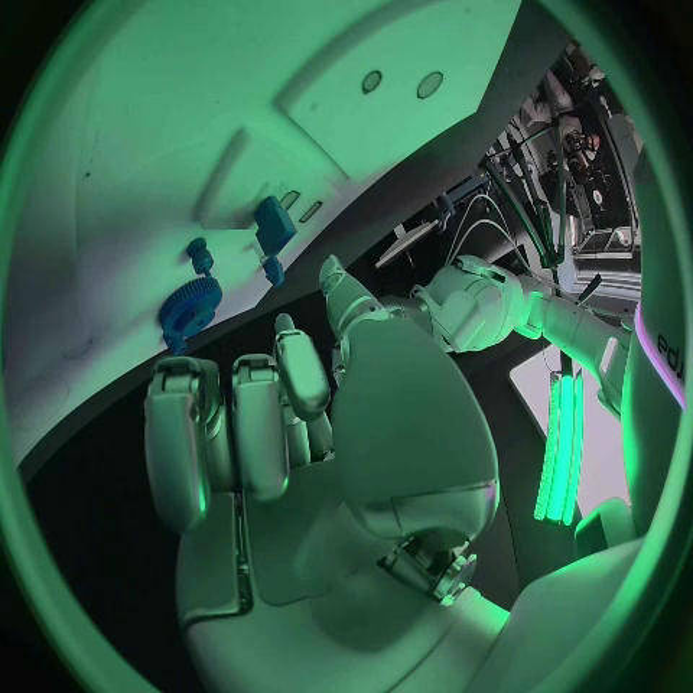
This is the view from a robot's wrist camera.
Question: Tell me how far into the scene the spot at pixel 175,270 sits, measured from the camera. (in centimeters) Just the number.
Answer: 10.0

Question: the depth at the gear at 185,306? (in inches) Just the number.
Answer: 4.9

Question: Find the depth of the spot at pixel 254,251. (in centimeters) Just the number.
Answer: 16.6

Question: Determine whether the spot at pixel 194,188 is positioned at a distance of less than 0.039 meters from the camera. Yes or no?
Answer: No

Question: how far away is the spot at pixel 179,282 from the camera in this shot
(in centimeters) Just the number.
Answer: 11.3

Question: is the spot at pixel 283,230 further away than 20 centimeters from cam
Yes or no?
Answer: No

